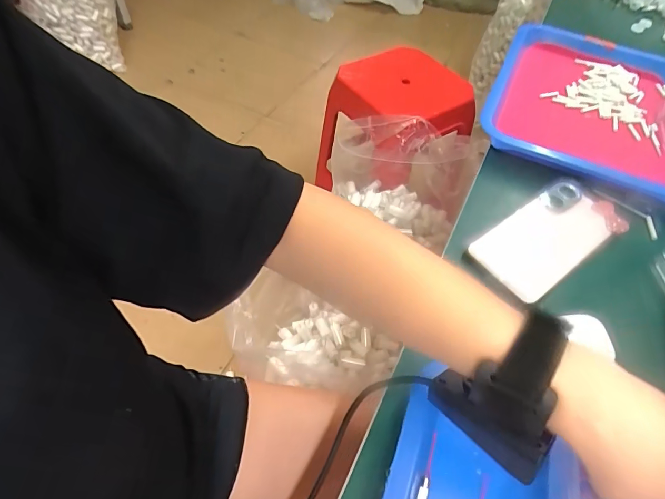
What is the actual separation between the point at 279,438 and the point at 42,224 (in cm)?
38.9

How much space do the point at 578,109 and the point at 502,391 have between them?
50.8 cm

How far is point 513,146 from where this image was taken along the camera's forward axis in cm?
45.3

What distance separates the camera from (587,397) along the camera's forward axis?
18.0 centimetres

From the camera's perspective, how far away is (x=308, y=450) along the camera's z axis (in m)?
0.495

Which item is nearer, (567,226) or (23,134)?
(23,134)

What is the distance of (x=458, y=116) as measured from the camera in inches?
39.88

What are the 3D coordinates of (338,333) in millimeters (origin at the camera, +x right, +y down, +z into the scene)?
(14, 163, 796)

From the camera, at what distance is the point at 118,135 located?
0.622 feet

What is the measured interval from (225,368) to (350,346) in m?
0.299

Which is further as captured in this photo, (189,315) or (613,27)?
(613,27)

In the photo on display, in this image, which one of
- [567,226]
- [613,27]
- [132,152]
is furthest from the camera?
[613,27]

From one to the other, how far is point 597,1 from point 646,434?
981mm

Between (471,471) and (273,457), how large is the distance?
0.291 metres

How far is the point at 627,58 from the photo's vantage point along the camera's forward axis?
603 mm

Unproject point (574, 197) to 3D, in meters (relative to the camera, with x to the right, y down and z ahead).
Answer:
(0.264, -0.056, 0.422)

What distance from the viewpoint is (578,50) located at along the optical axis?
62.7cm

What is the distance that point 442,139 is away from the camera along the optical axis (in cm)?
101.8

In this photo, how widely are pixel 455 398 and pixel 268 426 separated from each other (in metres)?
0.321

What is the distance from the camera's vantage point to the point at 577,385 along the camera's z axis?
18.1 centimetres

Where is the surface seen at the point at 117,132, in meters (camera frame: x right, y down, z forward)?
(-0.097, -0.053, 0.189)

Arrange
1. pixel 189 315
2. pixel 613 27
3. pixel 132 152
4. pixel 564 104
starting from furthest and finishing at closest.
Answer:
pixel 613 27
pixel 564 104
pixel 189 315
pixel 132 152

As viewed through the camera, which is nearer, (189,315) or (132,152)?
(132,152)
